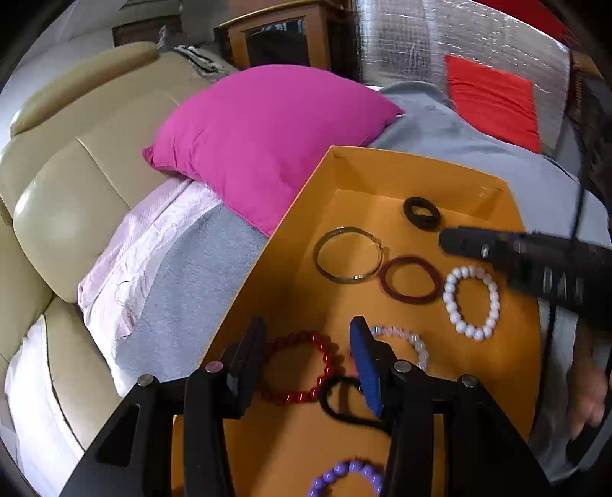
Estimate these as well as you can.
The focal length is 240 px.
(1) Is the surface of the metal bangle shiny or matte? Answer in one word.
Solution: Shiny
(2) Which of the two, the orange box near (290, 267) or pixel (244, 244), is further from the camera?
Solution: Looks like pixel (244, 244).
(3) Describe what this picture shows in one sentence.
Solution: Black gripper fingers reach over an open orange box holding beaded bracelets, a bangle and hair ties, with a sofa and cushions behind it.
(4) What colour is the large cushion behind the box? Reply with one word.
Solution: Pink
